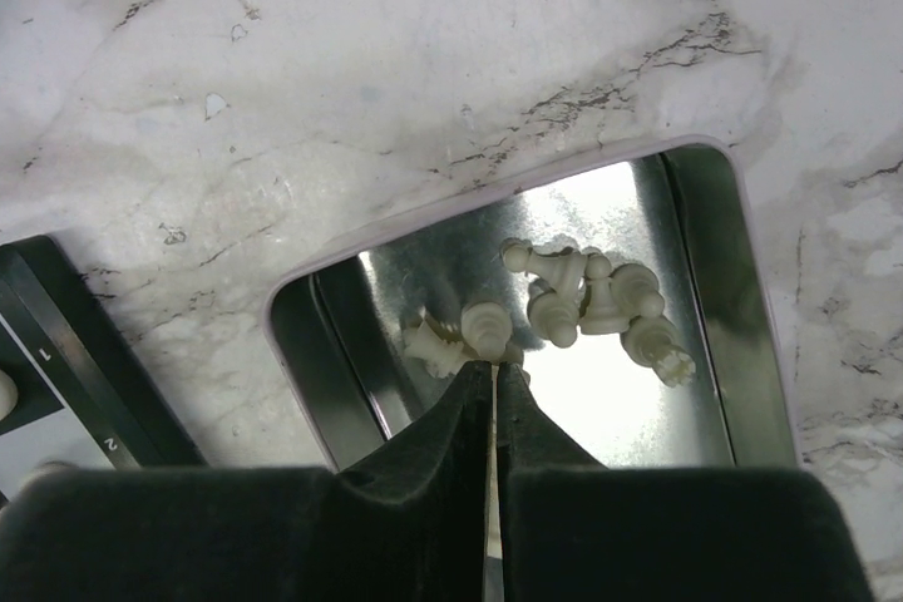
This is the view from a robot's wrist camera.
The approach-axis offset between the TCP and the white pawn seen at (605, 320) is 2.2 centimeters.
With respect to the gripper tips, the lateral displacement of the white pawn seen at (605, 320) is 3.3 centimeters to the right.
